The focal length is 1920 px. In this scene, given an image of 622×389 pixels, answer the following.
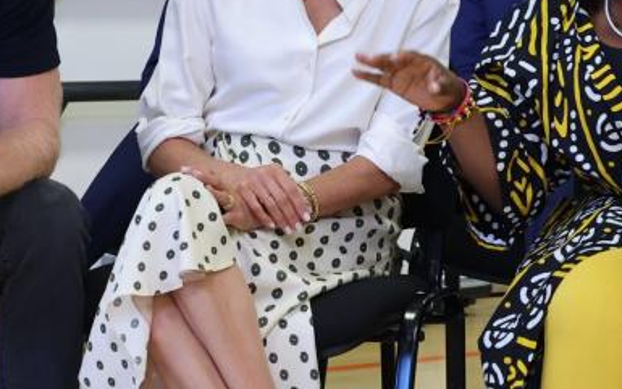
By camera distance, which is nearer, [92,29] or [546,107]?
[546,107]

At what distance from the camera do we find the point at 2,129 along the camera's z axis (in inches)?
121

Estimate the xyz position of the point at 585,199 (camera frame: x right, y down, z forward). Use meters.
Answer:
(0.42, 0.01, 2.93)

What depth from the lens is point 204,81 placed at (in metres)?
3.21

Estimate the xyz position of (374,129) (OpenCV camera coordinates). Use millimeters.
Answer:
(102, -105, 3123)

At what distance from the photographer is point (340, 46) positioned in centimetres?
318

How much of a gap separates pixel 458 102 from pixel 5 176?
694mm

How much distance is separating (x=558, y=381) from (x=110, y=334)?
69cm

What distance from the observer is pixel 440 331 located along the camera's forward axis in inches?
218

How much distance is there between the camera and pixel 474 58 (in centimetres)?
356

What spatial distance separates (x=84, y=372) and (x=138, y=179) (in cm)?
56

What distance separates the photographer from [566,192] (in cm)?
328

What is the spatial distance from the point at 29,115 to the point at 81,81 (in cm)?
203

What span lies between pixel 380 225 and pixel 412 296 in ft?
0.64

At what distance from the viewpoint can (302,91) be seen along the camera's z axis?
317cm

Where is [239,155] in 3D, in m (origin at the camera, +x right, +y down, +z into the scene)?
(-0.12, -0.06, 3.17)

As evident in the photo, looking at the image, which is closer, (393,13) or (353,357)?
(393,13)

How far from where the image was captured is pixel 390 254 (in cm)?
319

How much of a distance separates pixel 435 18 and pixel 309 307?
611 mm

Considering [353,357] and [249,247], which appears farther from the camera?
[353,357]

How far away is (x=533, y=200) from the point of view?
2947mm
